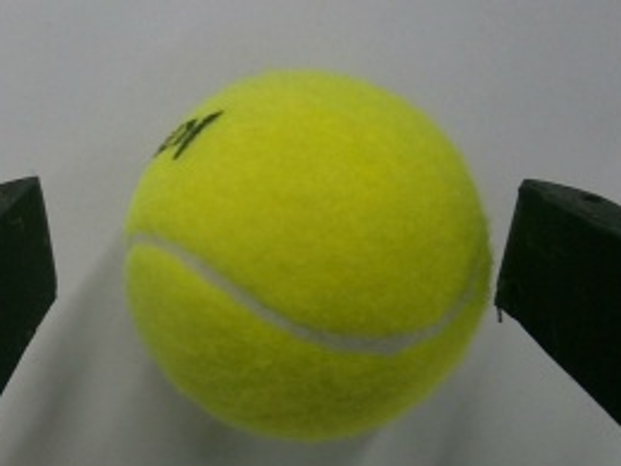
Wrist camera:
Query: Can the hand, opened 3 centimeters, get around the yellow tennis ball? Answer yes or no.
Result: no
